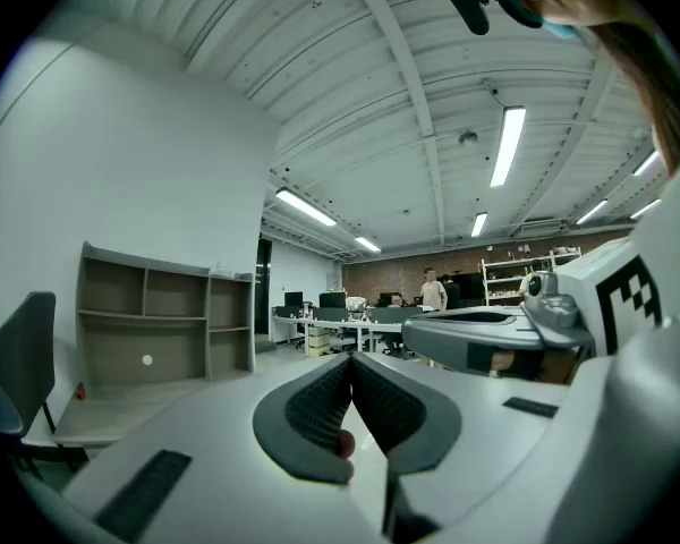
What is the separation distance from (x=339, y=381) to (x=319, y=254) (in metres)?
5.460

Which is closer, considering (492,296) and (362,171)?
(362,171)

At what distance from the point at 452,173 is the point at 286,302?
4019 mm

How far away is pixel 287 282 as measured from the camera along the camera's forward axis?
4436 millimetres

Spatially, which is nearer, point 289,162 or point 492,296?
point 289,162

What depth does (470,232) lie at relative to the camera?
3.915 m

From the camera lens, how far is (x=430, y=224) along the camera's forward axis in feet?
12.387

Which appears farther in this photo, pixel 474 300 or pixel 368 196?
pixel 474 300

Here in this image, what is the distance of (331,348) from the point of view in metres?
3.600

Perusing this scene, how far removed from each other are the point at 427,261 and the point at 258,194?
15.903 feet

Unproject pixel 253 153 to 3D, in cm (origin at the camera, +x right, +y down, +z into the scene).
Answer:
(-70.3, -94.9, 113.5)

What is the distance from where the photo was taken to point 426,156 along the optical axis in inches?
71.17

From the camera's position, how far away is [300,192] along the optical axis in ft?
8.313

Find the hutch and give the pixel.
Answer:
(152, 343)

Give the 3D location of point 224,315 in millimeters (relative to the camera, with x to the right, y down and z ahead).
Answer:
(-696, 264, 918)

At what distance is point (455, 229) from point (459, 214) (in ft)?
2.709

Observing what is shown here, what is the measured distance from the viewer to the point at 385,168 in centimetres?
209.4

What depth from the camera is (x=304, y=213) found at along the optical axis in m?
3.271
